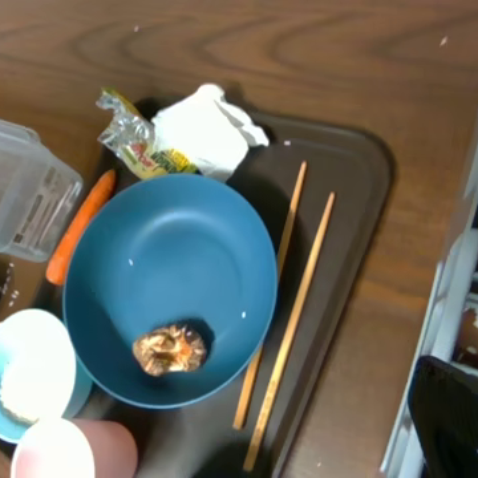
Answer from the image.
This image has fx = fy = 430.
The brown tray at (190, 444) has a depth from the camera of 36.7 cm.
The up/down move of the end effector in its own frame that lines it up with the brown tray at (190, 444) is 24.2 cm down.
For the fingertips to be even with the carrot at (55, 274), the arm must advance 32.1 cm.
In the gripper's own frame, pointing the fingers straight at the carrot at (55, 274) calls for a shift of 14.4 cm left and 15.1 cm down.
